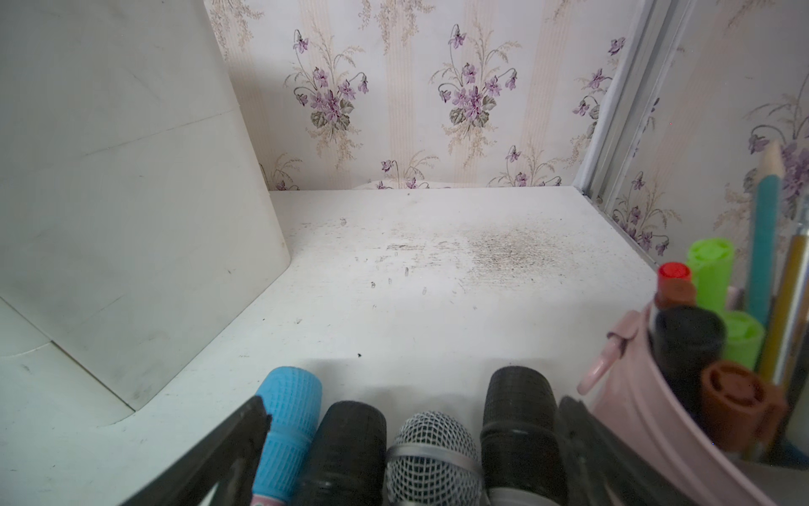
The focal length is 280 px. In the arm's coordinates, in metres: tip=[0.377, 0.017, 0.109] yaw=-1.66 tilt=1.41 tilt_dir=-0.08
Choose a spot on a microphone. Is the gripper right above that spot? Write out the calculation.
Microphone: at (434, 473)
Where the gripper would land: (413, 485)
Offset right in the image ≈ 0.010 m
Offset up in the image ≈ 0.003 m
Image right, in the arm's axes = (cos(yaw), sin(yaw)) = (cos(-1.66), sin(-1.66)) = (-0.089, -0.996)
Image up, in the arm's axes = (-sin(yaw), cos(yaw)) = (0.996, -0.089)
Move = offset right * image right + offset up * image up = 0.010 * (-0.089, -0.996) + 0.003 * (0.996, -0.089) = (0.002, -0.010) m
Goal = tip + move = (0.377, 0.017) + (0.002, -0.010) = (0.379, 0.007) m
Length of the move = sqrt(0.002^2 + (-0.010)^2) = 0.010 m
Lined up (within 0.02 m)? 0.010 < 0.02, so yes
